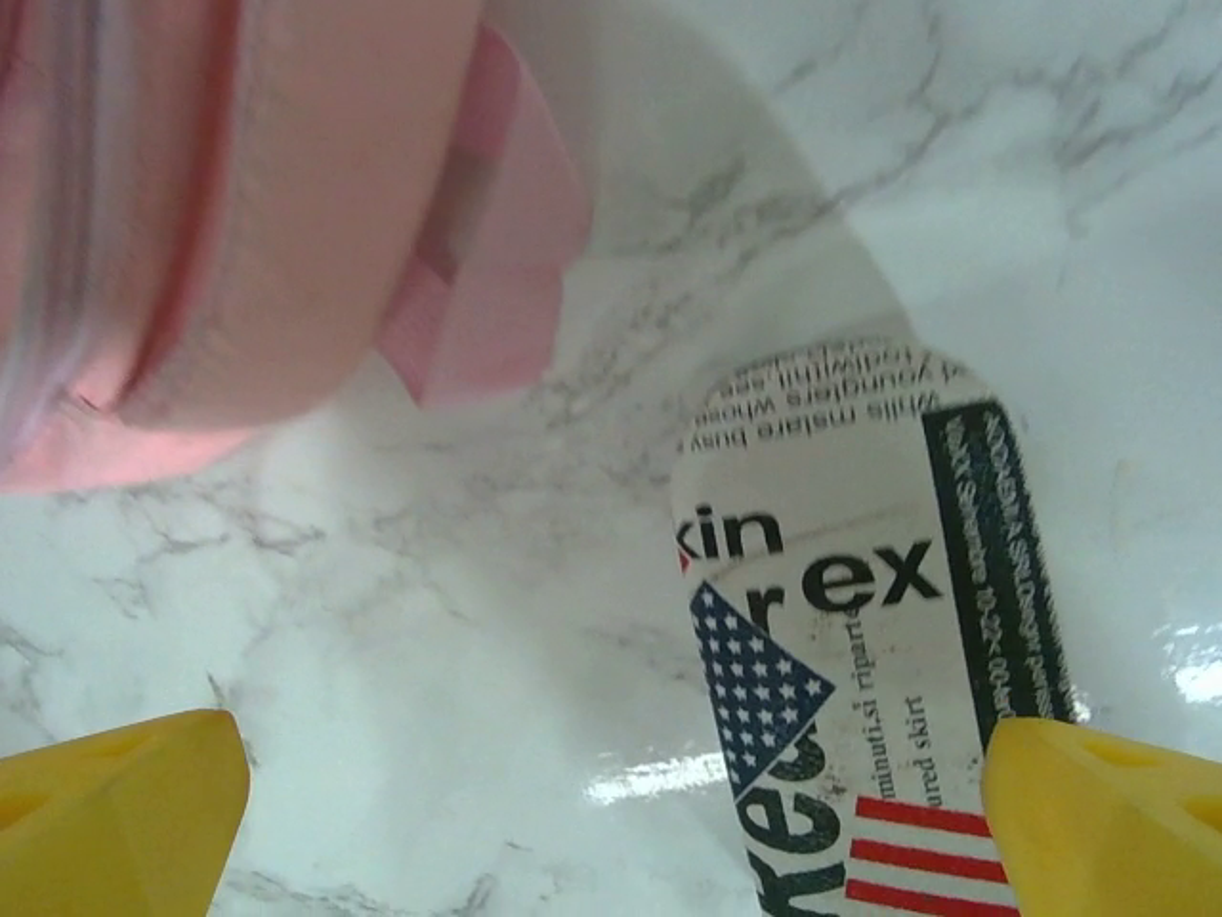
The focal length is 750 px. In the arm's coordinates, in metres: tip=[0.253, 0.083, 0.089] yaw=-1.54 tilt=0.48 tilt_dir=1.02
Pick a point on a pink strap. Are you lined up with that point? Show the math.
Pink strap: pixel (468, 333)
Going straight down, the gripper lands at: (715, 631)
Offset right in the image ~ -0.073 m
Offset up in the image ~ 0.051 m
Image right, in the arm's axes = (cos(yaw), sin(yaw)) = (cos(-1.54), sin(-1.54)) = (0.031, -1.000)
Image up, in the arm's axes = (-sin(yaw), cos(yaw)) = (1.000, 0.031)
Move = offset right * image right + offset up * image up = -0.073 * (0.031, -1.000) + 0.051 * (1.000, 0.031) = (0.049, 0.075) m
Target = tip + move = (0.253, 0.083) + (0.049, 0.075) = (0.302, 0.158) m
Length of the move = sqrt(0.049**2 + 0.075**2) = 0.090 m
Lined up (within 0.02 m)? 0.090 >= 0.02, so no
